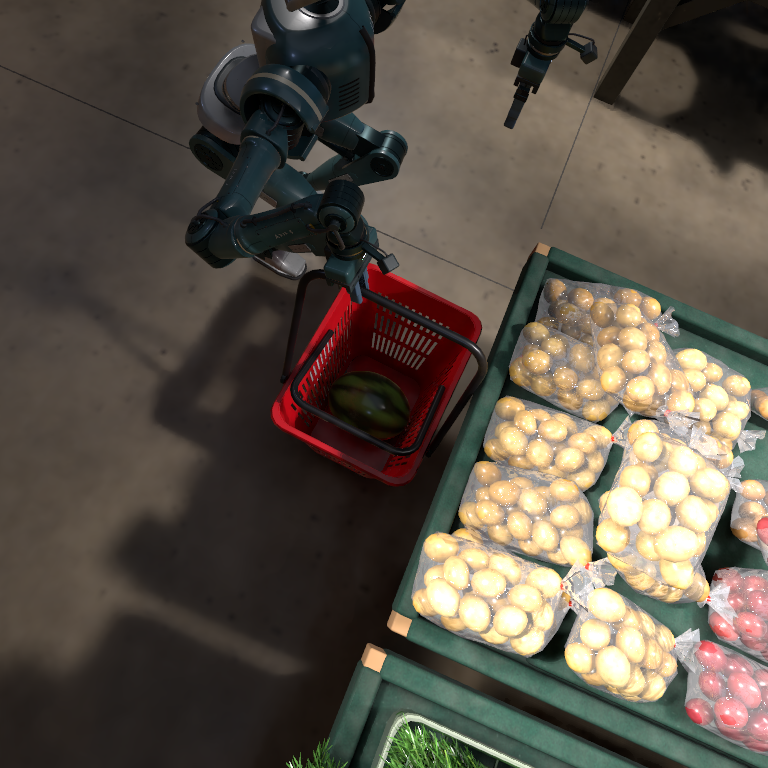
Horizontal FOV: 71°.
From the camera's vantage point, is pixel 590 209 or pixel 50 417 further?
pixel 590 209

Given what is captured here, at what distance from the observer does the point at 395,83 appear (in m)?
2.195

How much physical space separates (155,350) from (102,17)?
4.769 ft

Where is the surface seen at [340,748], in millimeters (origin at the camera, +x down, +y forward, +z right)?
(568, 835, -68)

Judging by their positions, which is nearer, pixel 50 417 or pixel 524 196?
pixel 50 417

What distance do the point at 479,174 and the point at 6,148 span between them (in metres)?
1.725

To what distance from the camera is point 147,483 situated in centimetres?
160.7

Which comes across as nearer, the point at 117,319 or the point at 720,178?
the point at 117,319

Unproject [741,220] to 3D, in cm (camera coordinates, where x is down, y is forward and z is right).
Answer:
(-66.5, 218.0, 145.5)

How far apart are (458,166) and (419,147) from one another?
17.1 cm

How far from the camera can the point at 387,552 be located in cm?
162.4

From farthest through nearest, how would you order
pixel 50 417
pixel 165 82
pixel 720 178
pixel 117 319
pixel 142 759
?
pixel 720 178
pixel 165 82
pixel 117 319
pixel 50 417
pixel 142 759

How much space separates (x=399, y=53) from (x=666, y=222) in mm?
1300

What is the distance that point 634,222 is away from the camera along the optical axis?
211.5 centimetres

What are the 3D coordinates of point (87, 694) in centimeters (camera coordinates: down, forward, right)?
(82.6, 142.6, -78.9)

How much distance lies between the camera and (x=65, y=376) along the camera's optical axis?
5.502ft

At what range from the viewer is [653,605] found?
3.056 feet

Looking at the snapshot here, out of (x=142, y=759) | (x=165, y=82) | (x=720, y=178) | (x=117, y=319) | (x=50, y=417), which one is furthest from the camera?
(x=720, y=178)

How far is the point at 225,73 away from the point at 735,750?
175.8 centimetres

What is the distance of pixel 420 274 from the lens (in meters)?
1.934

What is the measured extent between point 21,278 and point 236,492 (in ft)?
3.320

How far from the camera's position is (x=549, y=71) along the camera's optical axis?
2314 mm

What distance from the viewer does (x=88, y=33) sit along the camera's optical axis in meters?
2.096
